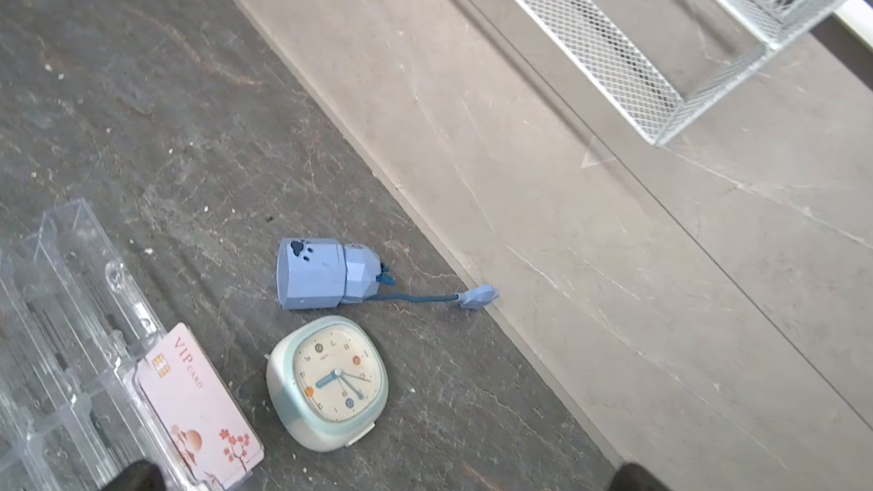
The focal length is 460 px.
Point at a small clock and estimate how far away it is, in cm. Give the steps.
Position in the image: (329, 387)
Opposite edges: (278, 413), (379, 355)
Span in pixels = √((379 - 278)² + (413 - 355)²) = 116 px
Actual span ≈ 10.0 cm
Distance from the camera = focal length · actual span / span in pixels = 460 · 10.0 / 116 = 39.7 cm
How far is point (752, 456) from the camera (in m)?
0.481
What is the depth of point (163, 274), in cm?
40.3
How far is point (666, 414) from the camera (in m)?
0.520
